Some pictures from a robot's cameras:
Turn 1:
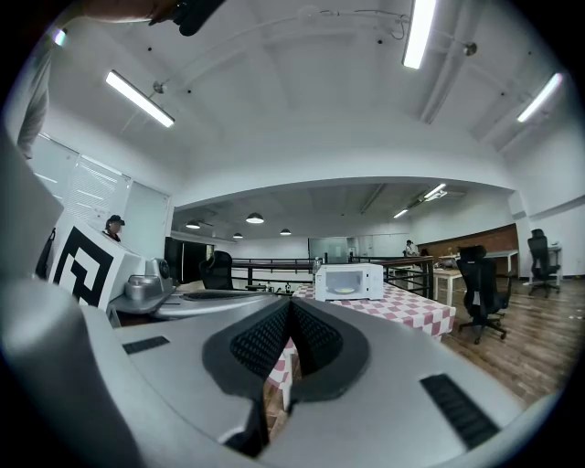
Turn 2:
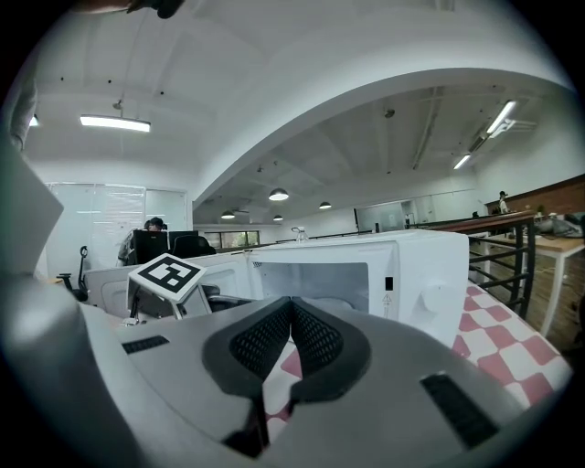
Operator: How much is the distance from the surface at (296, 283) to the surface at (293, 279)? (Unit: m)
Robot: 0.02 meters
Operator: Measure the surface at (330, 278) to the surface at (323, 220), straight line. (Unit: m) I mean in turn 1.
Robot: 5.26 meters
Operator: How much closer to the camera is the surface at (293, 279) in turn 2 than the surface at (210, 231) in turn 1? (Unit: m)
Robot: 4.99 meters
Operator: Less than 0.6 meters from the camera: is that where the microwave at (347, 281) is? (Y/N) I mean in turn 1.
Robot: N
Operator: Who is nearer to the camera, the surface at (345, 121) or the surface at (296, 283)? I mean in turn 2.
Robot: the surface at (296, 283)
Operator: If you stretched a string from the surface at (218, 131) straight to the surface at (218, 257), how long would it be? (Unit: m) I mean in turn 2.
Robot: 3.12 meters
